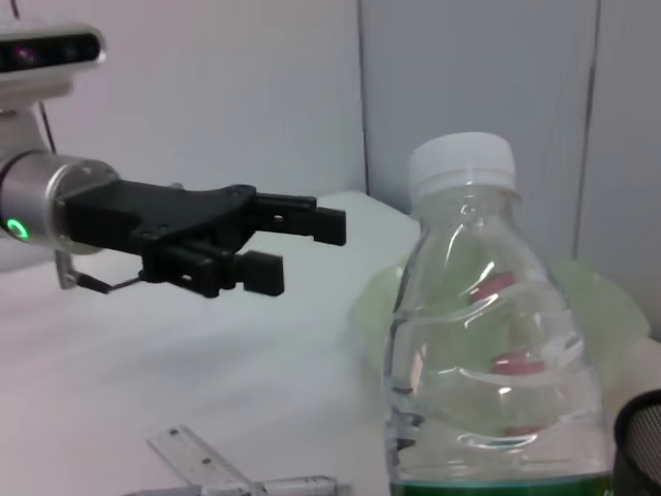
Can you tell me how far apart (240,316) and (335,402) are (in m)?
0.169

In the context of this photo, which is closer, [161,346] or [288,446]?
[288,446]

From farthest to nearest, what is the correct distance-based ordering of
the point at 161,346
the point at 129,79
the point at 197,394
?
the point at 129,79
the point at 161,346
the point at 197,394

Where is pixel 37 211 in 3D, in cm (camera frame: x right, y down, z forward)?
(-16.6, -2.1, 35.0)

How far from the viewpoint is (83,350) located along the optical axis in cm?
57.1

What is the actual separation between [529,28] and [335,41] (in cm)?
32.7

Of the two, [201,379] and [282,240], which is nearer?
[201,379]

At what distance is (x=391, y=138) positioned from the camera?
0.852m

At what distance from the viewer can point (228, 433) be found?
45.6 cm

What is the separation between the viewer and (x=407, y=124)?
0.807 m

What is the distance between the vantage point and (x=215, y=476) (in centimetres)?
41.2

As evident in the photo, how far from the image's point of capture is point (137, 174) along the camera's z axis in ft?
2.587

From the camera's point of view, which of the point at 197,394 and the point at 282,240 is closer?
the point at 197,394

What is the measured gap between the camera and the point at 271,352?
0.550 meters

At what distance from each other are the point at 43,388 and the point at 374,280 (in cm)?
28.9

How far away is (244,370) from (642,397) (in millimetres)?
318

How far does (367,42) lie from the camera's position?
0.845m

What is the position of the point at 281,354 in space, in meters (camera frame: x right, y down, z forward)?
(-0.049, 0.092, 0.545)

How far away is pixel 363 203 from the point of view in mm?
887

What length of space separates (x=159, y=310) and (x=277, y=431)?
23.7 cm

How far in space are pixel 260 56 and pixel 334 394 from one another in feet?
1.596

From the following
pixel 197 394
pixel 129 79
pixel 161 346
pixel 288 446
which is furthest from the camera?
pixel 129 79

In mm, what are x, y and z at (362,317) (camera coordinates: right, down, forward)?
(21, 58, 528)
